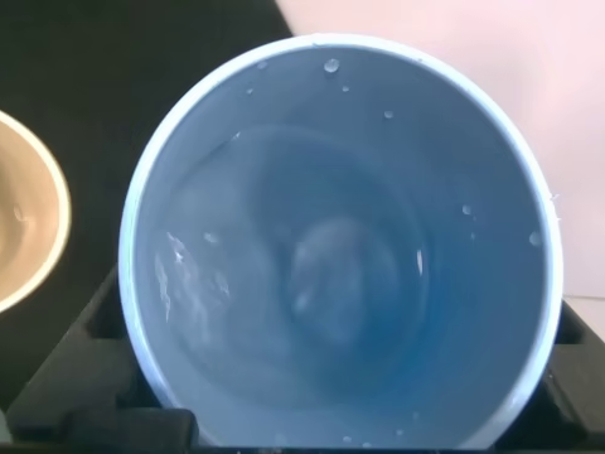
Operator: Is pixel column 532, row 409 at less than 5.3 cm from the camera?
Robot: No.
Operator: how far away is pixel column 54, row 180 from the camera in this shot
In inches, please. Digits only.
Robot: 5.8
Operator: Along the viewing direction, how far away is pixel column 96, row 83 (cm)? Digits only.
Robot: 26.2
